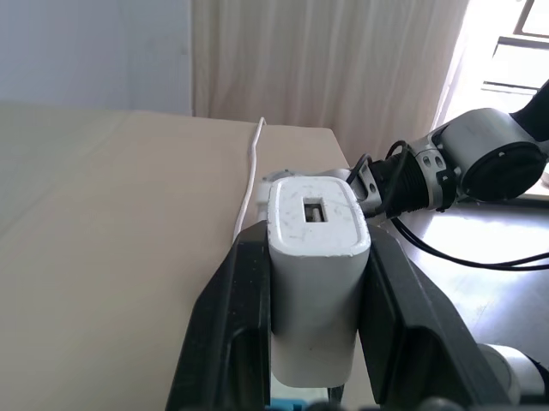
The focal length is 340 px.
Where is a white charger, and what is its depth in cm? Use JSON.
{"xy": [319, 237], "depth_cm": 7.2}
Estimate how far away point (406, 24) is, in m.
1.189
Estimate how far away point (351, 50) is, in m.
1.232
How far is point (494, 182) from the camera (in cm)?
27.9
